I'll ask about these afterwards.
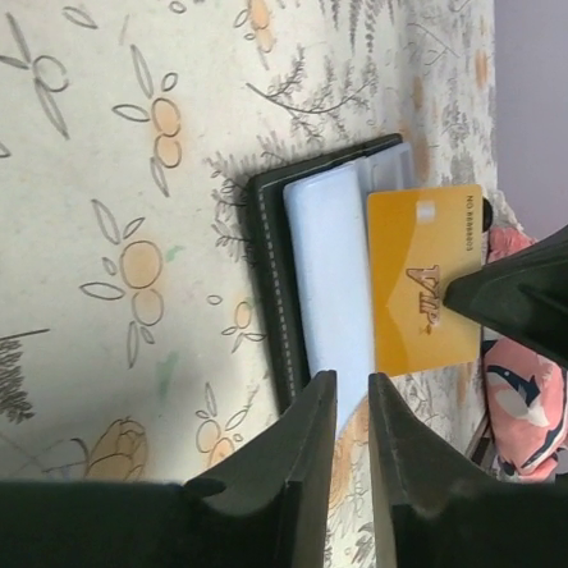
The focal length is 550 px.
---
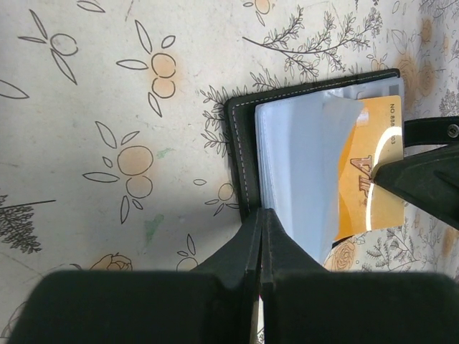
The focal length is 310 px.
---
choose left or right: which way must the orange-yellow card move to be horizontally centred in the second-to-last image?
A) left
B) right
A

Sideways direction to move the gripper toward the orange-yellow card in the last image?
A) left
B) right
B

